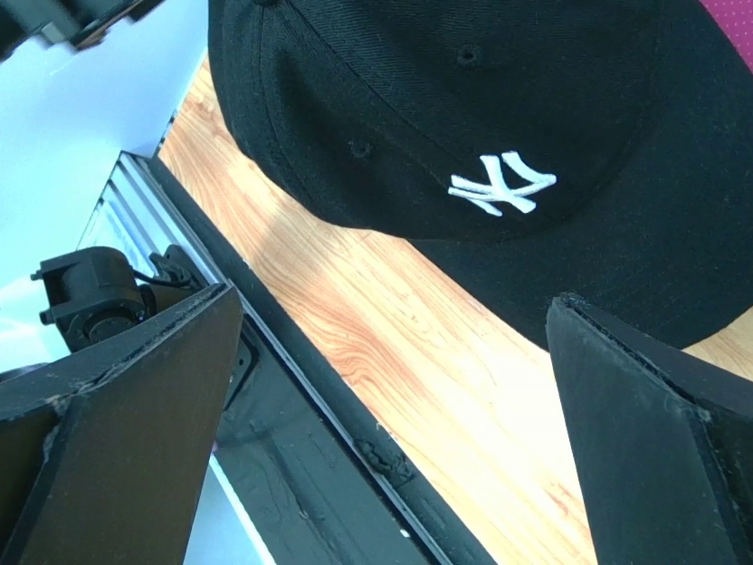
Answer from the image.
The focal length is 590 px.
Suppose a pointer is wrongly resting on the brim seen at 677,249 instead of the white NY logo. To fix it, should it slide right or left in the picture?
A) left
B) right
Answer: A
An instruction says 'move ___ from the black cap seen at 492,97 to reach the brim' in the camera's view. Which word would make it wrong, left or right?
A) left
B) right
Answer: A
